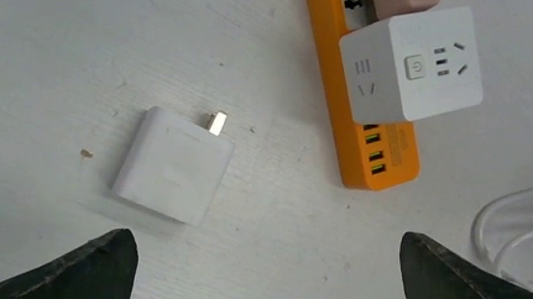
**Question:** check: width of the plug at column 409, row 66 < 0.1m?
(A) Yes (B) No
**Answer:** (A) Yes

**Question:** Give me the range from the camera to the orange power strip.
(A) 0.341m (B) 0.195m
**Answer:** (A) 0.341m

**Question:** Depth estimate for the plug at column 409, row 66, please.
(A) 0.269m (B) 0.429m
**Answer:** (A) 0.269m

